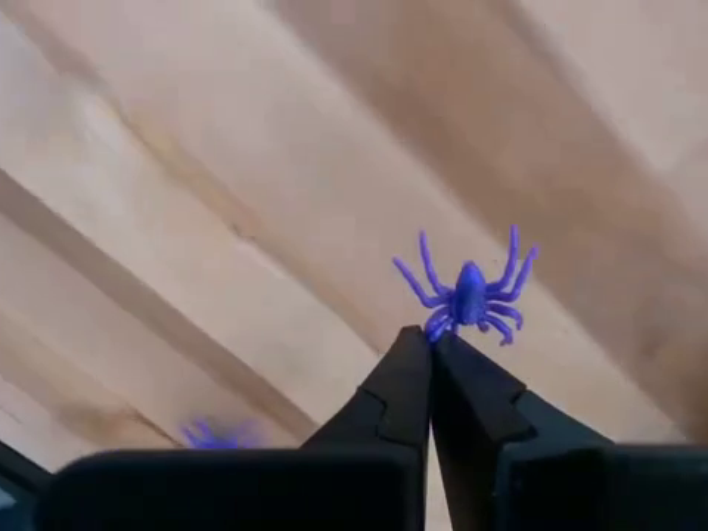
<question>From the camera's point of view, is the surface at (294, 359) more than 7 cm away?</question>
<answer>Yes</answer>
<question>Camera-to-surface at (73, 111) range (centimeters)? Answer in a sentence.</question>
<answer>From where the picture was taken, the surface at (73, 111) is about 13.8 cm away.</answer>
<question>Need to know the nearer one: the surface at (232, 362) or the surface at (46, 90). Answer in a sentence.</question>
<answer>Between the surface at (232, 362) and the surface at (46, 90), the one that comes first in depth is the surface at (46, 90).</answer>
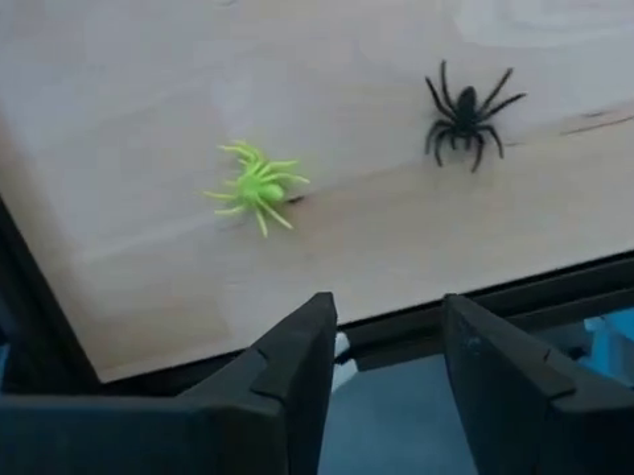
<question>From the camera's point of view, is the surface at (597, 140) more than 20 cm away?</question>
<answer>No</answer>
<question>Camera-to-yellow-green spider near (256, 189) range (centimeters)? Answer in a sentence.</question>
<answer>From where the picture was taken, the yellow-green spider near (256, 189) is about 15.7 cm away.</answer>
<question>Need to know the nearer one: the black spider near (465, 112) or the surface at (344, 263). Answer in a sentence.</question>
<answer>Between the black spider near (465, 112) and the surface at (344, 263), the one that comes first in depth is the black spider near (465, 112).</answer>
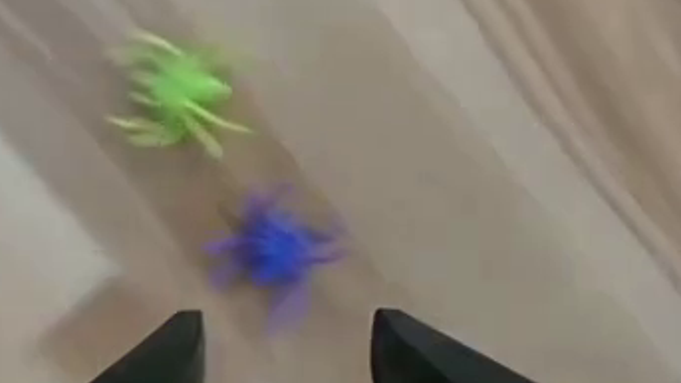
<question>From the camera's point of view, is the purple spider near (272, 247) more than 8 cm away?</question>
<answer>Yes</answer>
<question>Camera-to-green spider near (175, 88) range (centimeters)? Answer in a sentence.</question>
<answer>From where the picture was taken, the green spider near (175, 88) is about 15.0 cm away.</answer>
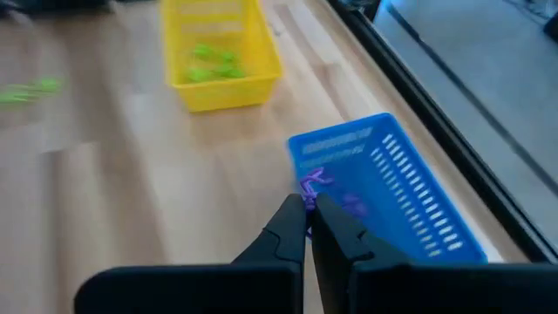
<question>From the camera's point of view, is the purple spider trinket near (309, 200) more than 5 cm away?</question>
<answer>Yes</answer>
<question>Camera-to-surface at (109, 101) range (centimeters)? Answer in a sentence.</question>
<answer>From where the picture was taken, the surface at (109, 101) is about 31.1 cm away.</answer>
